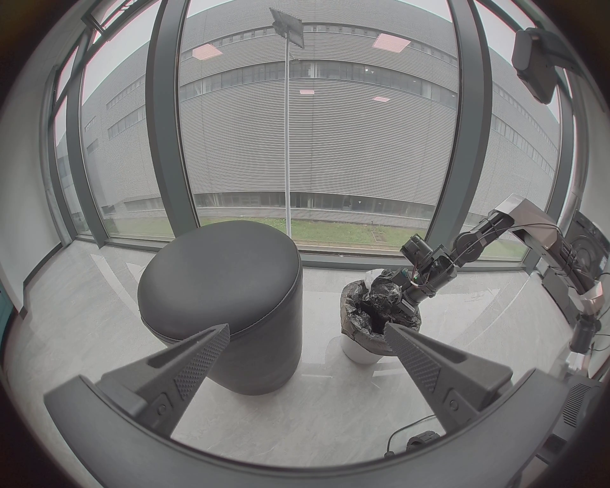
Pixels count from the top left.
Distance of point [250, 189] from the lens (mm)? 792 millimeters from the camera.
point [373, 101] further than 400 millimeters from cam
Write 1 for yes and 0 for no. 1
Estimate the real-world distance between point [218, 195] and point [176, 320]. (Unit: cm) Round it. Approximately 81 centimeters.
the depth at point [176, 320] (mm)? 168 millimeters from the camera.
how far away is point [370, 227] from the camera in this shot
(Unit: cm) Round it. About 85 centimeters from the camera.
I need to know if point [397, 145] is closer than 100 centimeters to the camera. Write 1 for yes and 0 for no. 1
